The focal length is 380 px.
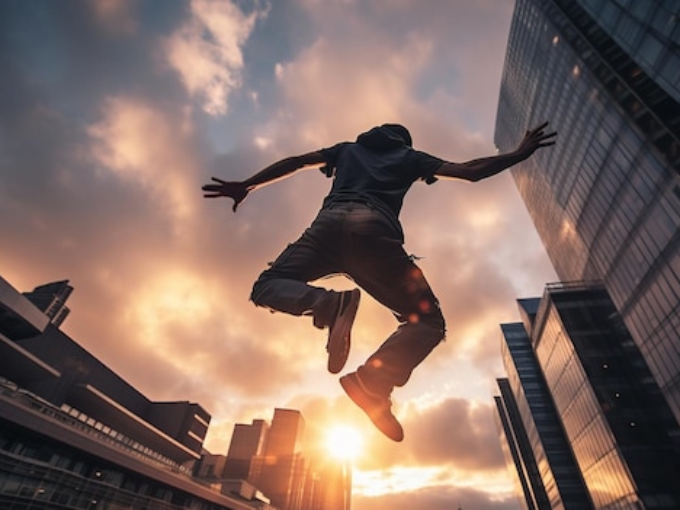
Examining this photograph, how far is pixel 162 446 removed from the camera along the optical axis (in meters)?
61.7

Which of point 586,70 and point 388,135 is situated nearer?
point 388,135

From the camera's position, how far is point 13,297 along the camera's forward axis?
3462 centimetres

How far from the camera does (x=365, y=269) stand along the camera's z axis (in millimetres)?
2931

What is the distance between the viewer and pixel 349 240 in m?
2.84

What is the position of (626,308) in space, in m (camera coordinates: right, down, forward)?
(31.78, 5.93, 40.26)

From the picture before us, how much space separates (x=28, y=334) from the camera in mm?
38351

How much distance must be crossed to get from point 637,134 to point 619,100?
501cm

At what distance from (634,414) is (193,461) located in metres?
69.4

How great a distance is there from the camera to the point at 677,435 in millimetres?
41166

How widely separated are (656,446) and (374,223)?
2152 inches

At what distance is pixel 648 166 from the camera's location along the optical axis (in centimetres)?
3324

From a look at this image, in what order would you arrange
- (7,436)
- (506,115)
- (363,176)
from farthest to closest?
(506,115) > (7,436) > (363,176)

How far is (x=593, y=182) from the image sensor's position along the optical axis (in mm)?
42540

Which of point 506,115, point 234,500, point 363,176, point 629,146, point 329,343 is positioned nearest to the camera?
point 329,343

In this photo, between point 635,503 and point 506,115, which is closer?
point 635,503

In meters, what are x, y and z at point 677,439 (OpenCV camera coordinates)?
(38.00, 20.69, 40.68)

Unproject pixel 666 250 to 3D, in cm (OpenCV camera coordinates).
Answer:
(2942, -39, 3266)

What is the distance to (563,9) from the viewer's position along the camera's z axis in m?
46.1

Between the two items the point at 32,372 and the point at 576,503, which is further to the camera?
the point at 576,503

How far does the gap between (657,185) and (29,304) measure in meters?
58.7

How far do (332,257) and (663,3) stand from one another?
122 ft

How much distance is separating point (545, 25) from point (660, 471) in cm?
5329
